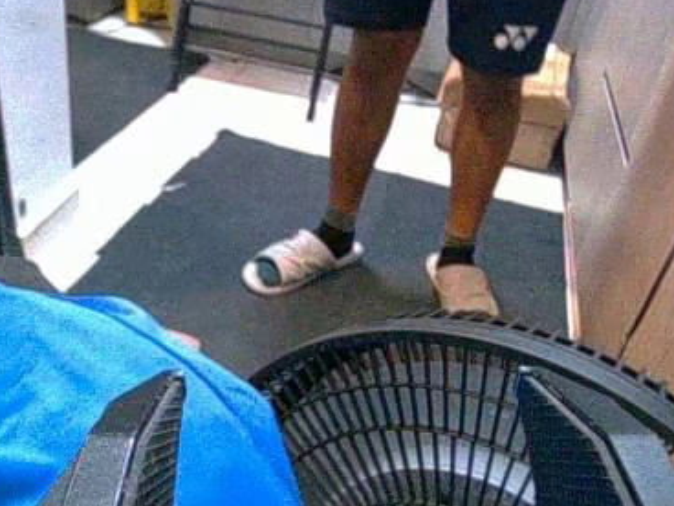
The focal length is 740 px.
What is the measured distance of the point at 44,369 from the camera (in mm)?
191

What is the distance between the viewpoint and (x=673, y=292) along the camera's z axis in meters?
0.881

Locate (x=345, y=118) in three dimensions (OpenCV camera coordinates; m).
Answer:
(0.011, -0.213, 1.200)

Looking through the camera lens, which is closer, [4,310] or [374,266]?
[4,310]

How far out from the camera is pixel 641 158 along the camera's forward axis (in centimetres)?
113.5

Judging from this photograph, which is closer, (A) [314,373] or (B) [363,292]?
(A) [314,373]

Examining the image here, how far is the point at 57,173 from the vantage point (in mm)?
1192

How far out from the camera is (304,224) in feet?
4.649

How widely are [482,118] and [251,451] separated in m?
1.036

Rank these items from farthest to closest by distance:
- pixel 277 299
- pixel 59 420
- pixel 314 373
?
pixel 277 299, pixel 314 373, pixel 59 420

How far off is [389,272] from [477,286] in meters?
0.164

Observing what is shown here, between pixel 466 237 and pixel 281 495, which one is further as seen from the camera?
pixel 466 237

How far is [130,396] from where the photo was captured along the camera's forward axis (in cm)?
10.0

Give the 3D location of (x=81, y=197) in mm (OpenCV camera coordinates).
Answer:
(-486, -105, 1369)

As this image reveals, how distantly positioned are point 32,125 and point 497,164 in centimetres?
73.0

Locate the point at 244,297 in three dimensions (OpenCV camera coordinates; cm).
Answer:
(-15.4, 7.6, 121.2)

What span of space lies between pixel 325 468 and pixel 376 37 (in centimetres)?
86.8

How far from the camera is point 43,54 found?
3.553 ft

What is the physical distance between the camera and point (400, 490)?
13.73 inches

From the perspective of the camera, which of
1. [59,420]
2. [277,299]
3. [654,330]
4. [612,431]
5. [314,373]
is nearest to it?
[612,431]

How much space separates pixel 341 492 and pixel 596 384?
13.3cm

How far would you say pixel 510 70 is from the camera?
3.596ft

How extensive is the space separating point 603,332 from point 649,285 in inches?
6.09
